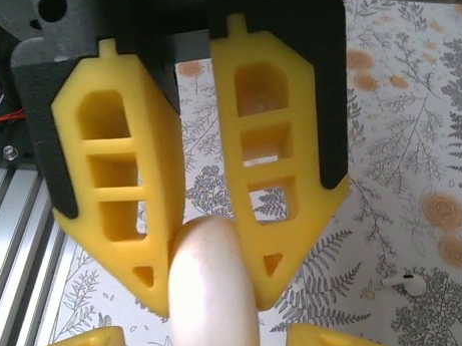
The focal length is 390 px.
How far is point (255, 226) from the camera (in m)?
0.086
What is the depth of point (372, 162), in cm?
38.2
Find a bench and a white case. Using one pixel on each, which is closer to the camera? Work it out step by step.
Bench: pixel (439, 134), depth ≈ 40.5 cm
White case: pixel (213, 305), depth ≈ 8.1 cm
Comparison: 8.1 < 40.5
Answer: white case
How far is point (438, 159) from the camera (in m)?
0.386
